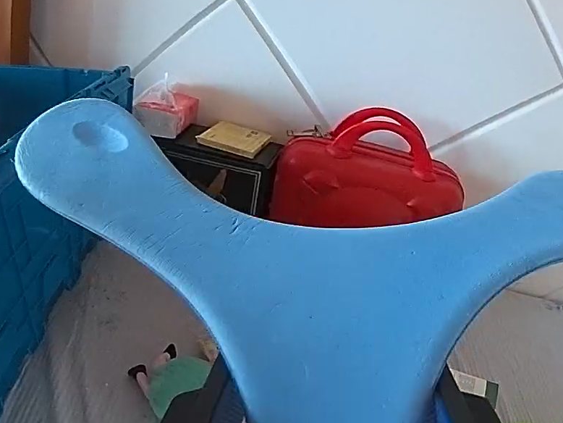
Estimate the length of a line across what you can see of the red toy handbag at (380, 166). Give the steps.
True size ≈ 24.8 cm
Endpoints: (276, 175), (438, 161)
Apparent size = √((438 - 276)² + (175 - 161)²) = 163 px
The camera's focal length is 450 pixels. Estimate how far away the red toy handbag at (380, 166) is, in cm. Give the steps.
Depth = focal length · true size / apparent size = 450 · 24.8 / 163 = 68.5 cm
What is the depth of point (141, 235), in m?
0.126
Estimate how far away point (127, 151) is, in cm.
14.8
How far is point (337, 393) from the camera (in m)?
0.102
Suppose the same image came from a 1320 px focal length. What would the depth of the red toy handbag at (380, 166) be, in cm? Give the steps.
Depth = focal length · true size / apparent size = 1320 · 24.8 / 163 = 200.8 cm
